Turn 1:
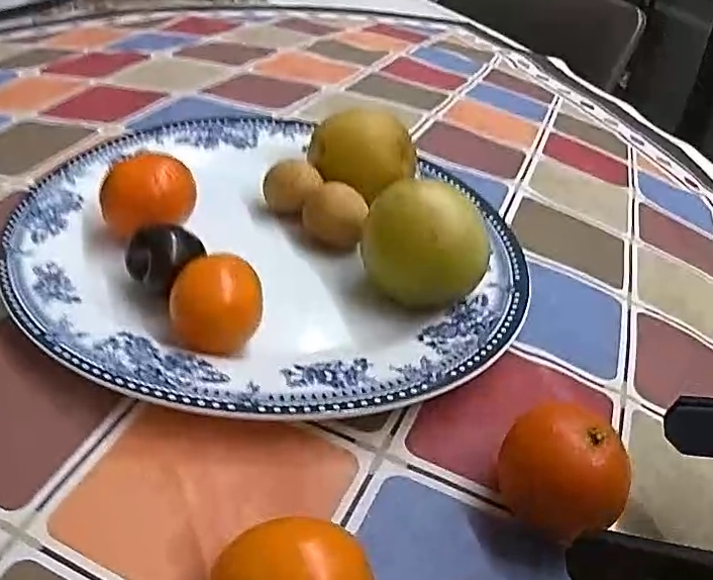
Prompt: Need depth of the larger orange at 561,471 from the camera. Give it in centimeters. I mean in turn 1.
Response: Somewhere near 15.6 centimeters.

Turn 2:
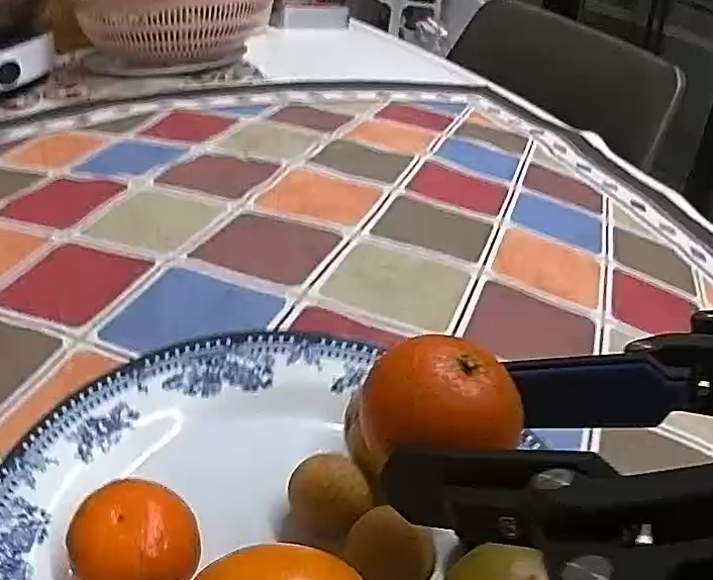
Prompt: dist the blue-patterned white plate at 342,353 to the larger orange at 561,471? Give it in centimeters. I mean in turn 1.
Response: Straight line: 8.4 centimeters.

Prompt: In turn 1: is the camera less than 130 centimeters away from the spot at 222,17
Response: yes

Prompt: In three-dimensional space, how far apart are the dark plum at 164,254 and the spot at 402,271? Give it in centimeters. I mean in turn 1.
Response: approx 8.3 centimeters

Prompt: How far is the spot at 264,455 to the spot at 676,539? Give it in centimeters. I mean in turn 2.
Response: roughly 16.3 centimeters

